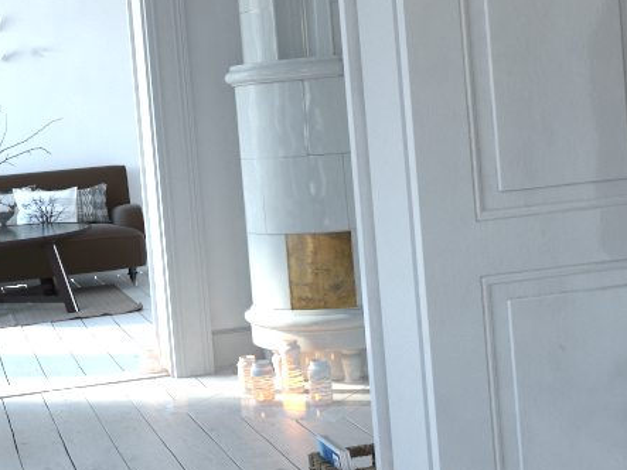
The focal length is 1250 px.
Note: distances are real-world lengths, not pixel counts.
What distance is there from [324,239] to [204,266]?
2.26 feet

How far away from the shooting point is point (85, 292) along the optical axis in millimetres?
8599

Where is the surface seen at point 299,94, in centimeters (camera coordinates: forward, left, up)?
(508, 6, 57)

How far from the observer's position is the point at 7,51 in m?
9.13

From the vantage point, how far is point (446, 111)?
2558 mm

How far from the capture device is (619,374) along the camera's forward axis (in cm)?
272

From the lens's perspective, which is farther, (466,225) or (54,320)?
(54,320)

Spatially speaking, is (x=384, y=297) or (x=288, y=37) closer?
(x=384, y=297)

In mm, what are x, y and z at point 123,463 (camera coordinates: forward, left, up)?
(4247, 639, -767)

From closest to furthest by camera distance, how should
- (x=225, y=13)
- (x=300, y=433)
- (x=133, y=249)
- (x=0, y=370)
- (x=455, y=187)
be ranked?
(x=455, y=187), (x=300, y=433), (x=225, y=13), (x=0, y=370), (x=133, y=249)

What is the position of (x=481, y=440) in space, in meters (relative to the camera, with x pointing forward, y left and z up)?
(2.63, -0.34, -0.42)

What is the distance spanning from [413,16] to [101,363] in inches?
153

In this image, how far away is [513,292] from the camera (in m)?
2.64

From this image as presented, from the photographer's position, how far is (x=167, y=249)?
217 inches

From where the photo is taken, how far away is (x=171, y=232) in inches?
217

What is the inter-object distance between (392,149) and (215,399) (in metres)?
2.61

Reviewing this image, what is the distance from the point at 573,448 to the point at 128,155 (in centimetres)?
712

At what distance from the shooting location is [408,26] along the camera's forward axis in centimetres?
252

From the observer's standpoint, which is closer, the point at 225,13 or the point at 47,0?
the point at 225,13

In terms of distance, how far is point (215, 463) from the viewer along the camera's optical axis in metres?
4.18

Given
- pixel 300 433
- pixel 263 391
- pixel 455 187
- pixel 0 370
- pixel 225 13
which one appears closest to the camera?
pixel 455 187

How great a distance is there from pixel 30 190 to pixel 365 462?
5.31m

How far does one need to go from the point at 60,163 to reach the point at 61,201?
0.62 metres
